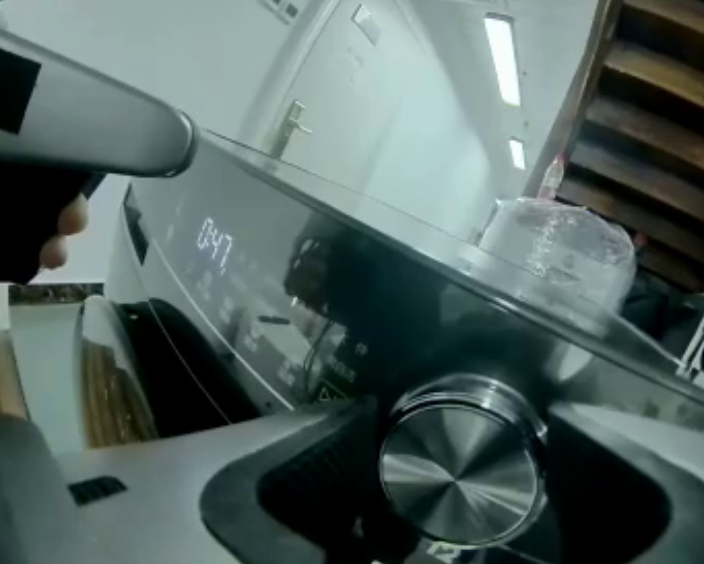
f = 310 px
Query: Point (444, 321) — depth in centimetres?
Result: 11.1
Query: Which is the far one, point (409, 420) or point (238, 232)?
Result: point (238, 232)
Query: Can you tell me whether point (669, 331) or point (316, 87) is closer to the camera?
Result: point (669, 331)
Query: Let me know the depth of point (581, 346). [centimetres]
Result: 8.6
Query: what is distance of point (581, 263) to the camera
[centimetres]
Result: 72.7
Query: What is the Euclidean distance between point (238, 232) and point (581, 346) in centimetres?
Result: 17.5
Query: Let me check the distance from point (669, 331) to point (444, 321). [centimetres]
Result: 134.3
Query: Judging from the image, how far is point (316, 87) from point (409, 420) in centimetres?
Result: 187.9
